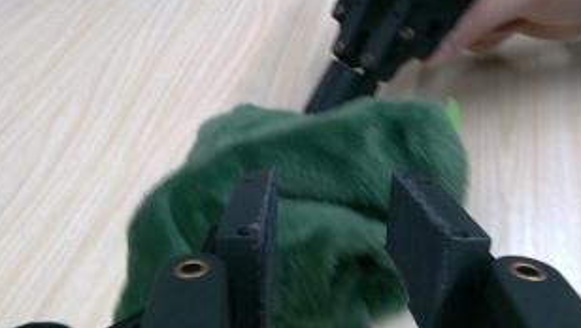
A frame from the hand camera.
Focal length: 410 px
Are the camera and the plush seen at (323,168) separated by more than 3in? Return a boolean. True
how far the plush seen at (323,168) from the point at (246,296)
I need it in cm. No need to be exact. Roughly 8cm.
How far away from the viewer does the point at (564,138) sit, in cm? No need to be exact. The camera is 24cm from the point at (564,138).
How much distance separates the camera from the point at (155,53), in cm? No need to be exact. I'd say 34cm.
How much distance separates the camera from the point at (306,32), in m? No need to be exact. Around 0.34m.
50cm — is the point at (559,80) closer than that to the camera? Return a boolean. True
